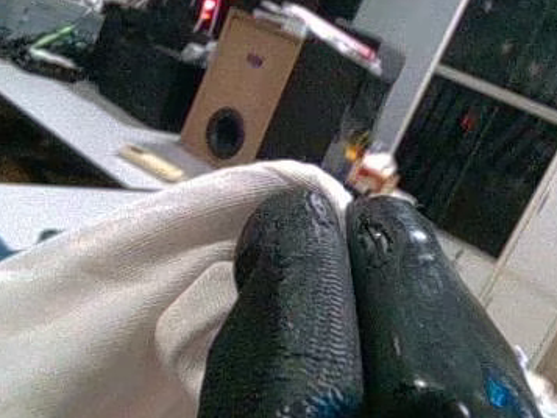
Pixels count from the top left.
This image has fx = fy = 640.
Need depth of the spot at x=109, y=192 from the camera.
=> around 39.8 in
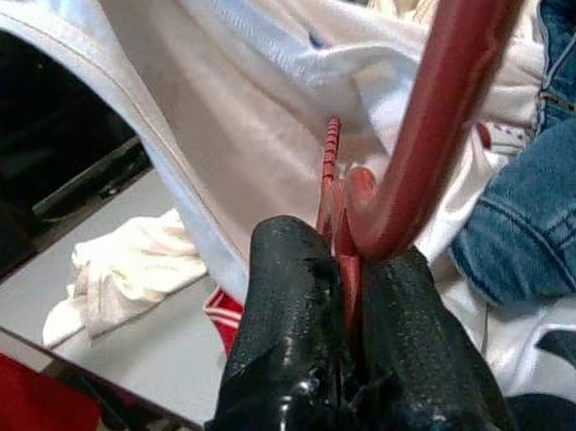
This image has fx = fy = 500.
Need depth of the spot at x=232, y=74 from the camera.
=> around 8.5 in
